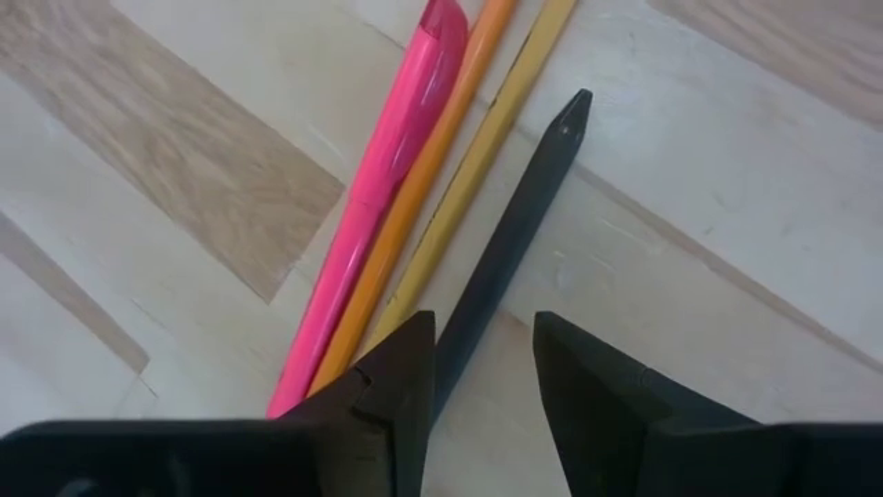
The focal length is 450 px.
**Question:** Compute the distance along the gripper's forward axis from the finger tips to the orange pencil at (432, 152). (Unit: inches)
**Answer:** Roughly 1.3 inches.

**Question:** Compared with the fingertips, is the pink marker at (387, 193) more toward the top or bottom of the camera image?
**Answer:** Top.

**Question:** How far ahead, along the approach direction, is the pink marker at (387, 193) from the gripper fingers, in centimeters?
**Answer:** Roughly 3.0 centimeters.

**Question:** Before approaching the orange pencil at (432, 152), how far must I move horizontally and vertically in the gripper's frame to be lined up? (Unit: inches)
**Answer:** 0.5 inches to the left, 1.5 inches up.

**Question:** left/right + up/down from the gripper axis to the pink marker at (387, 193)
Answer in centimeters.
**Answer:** 2.6 centimeters to the left, 2.6 centimeters up.

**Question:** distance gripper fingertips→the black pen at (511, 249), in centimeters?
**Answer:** Roughly 2.5 centimeters.

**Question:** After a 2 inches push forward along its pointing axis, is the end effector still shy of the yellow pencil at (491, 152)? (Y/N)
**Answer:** N.

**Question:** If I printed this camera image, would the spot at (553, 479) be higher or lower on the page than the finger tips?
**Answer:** Lower.

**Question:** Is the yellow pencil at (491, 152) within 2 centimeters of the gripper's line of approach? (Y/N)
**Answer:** N.

